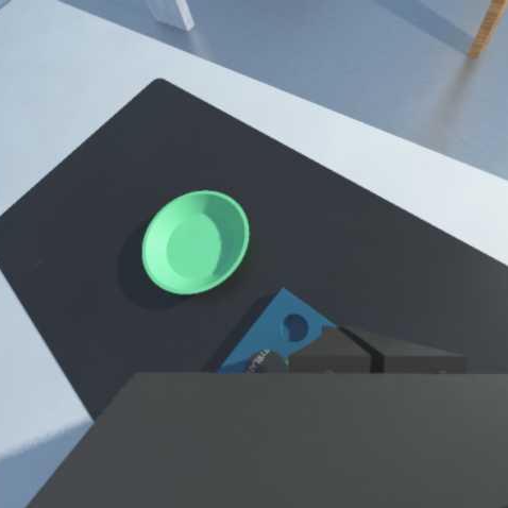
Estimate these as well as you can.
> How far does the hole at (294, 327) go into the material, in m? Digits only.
0.007
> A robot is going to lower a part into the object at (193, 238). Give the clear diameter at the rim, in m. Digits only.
0.085
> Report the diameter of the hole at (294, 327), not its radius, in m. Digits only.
0.019
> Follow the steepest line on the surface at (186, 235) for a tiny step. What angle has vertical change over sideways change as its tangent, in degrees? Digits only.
0
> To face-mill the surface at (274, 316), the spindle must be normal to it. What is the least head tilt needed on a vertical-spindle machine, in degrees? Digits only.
0
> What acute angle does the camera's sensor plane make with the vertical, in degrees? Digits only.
64
